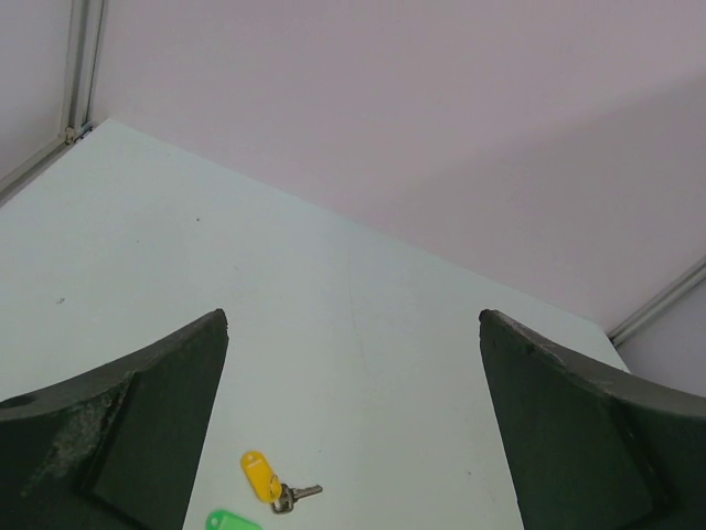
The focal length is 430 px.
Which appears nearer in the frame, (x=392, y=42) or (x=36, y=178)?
(x=36, y=178)

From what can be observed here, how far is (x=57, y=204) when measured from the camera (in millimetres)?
501

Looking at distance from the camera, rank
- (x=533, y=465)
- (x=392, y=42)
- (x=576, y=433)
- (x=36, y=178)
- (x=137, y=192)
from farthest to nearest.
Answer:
1. (x=392, y=42)
2. (x=137, y=192)
3. (x=36, y=178)
4. (x=533, y=465)
5. (x=576, y=433)

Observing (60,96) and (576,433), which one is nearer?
(576,433)

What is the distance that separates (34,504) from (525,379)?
0.102 metres

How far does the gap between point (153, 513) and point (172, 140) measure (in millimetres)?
709

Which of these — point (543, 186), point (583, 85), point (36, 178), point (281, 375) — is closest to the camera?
point (281, 375)

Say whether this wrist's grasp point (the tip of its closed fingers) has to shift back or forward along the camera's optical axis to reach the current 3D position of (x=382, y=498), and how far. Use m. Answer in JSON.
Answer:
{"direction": "forward", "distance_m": 0.278}

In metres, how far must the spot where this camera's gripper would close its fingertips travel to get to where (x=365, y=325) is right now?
0.465

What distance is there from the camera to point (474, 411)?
59.0 cm

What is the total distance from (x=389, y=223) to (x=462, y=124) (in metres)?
0.220

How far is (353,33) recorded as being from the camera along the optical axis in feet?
2.014

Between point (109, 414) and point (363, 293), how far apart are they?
0.588m

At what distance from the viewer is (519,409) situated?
0.115 metres

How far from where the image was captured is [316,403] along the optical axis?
0.474 metres

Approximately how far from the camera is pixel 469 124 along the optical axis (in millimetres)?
702

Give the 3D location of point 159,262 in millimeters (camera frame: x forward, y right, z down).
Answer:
(512, -236, -7)

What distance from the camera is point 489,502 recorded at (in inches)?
19.20

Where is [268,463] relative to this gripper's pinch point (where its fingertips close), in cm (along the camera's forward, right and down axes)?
(25.0, -8.0, 16.4)

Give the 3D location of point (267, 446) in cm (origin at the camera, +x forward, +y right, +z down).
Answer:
(41.1, -8.5, 17.1)

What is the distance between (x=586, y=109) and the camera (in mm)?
692

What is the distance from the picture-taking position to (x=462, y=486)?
0.487 meters

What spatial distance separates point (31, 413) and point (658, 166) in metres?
0.932

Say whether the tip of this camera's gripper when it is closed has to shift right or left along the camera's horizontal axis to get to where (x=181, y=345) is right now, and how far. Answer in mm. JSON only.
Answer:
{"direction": "left", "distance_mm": 44}

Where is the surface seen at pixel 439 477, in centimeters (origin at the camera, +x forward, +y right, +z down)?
(48.0, 9.3, 23.4)

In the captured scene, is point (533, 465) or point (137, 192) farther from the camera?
point (137, 192)

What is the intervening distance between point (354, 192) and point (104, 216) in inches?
15.82
